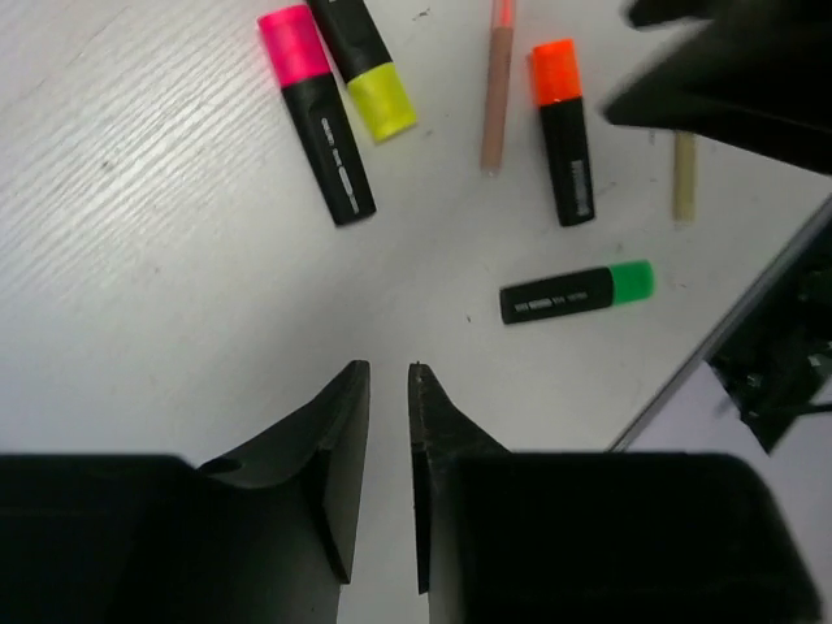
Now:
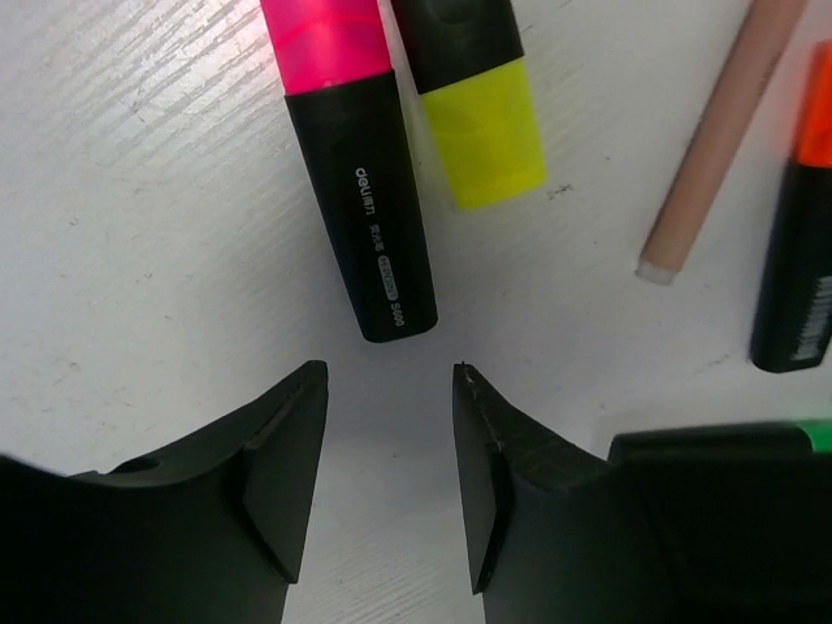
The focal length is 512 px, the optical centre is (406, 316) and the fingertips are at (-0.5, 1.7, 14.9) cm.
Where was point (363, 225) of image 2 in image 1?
[329, 151]
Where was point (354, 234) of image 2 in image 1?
[324, 157]
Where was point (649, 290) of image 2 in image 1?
[488, 184]
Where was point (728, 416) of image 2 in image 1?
[562, 266]
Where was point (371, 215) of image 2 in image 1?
[332, 145]
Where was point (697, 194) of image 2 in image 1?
[495, 124]
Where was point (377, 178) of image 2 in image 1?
[333, 124]
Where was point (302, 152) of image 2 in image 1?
[291, 118]
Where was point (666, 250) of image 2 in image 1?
[488, 155]
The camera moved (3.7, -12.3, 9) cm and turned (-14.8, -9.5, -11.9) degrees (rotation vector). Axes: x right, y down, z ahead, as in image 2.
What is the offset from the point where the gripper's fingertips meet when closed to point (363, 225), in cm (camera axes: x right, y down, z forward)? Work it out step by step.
In image 1: (329, 151)
Lens distortion: small
Without the rotation = (329, 151) rotated by (14.8, 9.5, 11.9) degrees = (465, -15)
Parallax in y = -15 - 225 = -240 px
Pixels from centre = -15 - 316 = -331 px
Depth = (focal length * move down - pixels from centre * move ahead) / parallax = (512 * (-12.3) - (-331) * 9) / (-240) = (-6297.6 - (-2979)) / (-240) = -3318.6 / (-240) = 13.8 cm
Right of the camera = (x - centre x) * depth / focal length = (363 - 406) * 13.8 / 512 = -1.2 cm
Down from the camera = (y - centre y) * depth / focal length = (225 - 316) * 13.8 / 512 = -2.5 cm
Offset = (right, down, depth) - fingertips = (-1.2, -2.5, 13.8) - (-0.5, 1.7, 14.9) = (-0.7, -4.2, -1.1) cm
Would the fingertips close on that exact spot? no
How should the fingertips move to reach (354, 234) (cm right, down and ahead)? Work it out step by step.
In image 1: (324, 157)
Lens distortion: small
Without the rotation = (324, 157) rotated by (14.8, 9.5, 11.9) degrees = (458, -9)
Parallax in y = -9 - 234 = -243 px
Pixels from centre = -9 - 316 = -325 px
Depth = (focal length * move down - pixels from centre * move ahead) / parallax = (512 * (-12.3) - (-325) * 9) / (-243) = (-6297.6 - (-2925)) / (-243) = -3372.6 / (-243) = 13.9 cm
Right of the camera = (x - centre x) * depth / focal length = (354 - 406) * 13.9 / 512 = -1.4 cm
Down from the camera = (y - centre y) * depth / focal length = (234 - 316) * 13.9 / 512 = -2.2 cm
Offset = (right, down, depth) - fingertips = (-1.4, -2.2, 13.9) - (-0.5, 1.7, 14.9) = (-0.9, -3.9, -1.0) cm
Would the fingertips close on that exact spot? no
